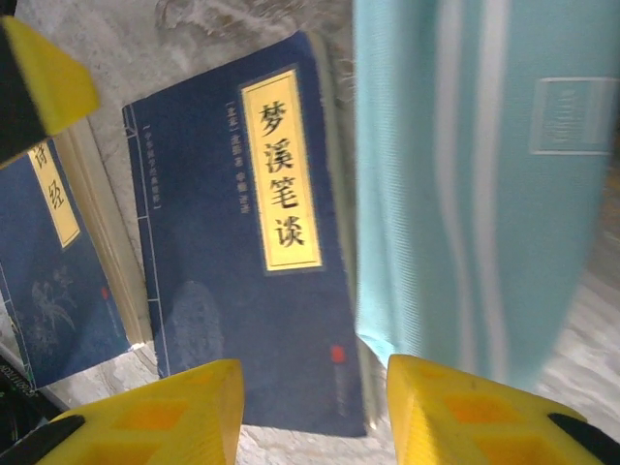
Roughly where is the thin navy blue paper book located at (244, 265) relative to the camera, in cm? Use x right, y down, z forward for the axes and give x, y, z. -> (-3.5, 1.7, 19.6)
